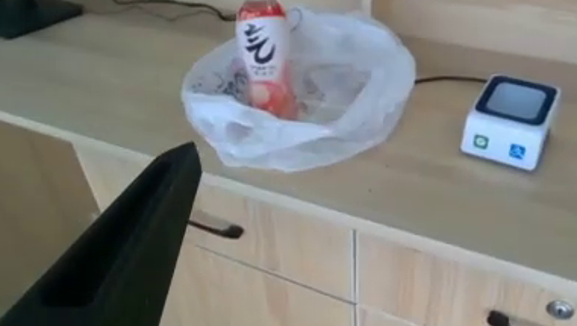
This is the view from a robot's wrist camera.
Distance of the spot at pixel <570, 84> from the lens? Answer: 72.1 cm
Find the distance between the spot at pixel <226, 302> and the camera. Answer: 80.0 cm
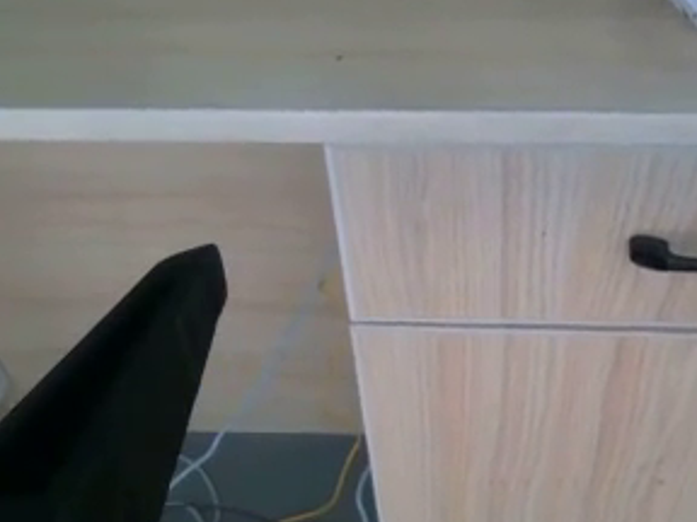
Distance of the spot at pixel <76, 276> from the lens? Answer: 117.4 cm
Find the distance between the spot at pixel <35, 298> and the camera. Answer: 121.4 cm
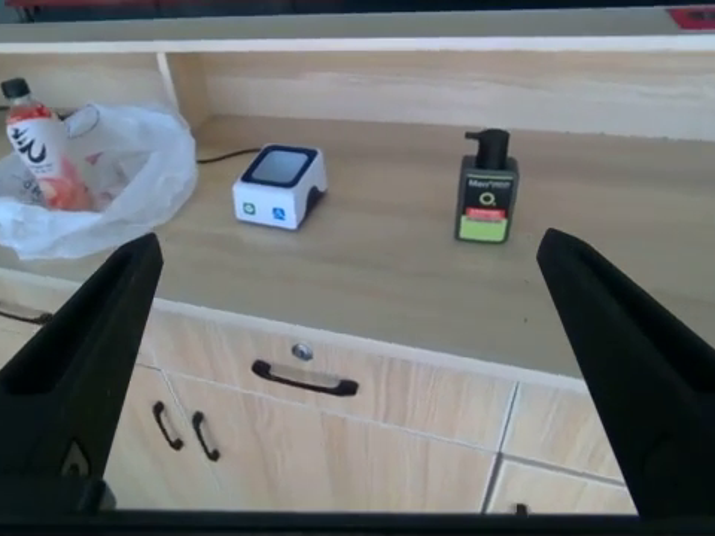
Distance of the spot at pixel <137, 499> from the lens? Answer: 115.0 cm
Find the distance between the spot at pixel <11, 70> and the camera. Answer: 99.6 cm
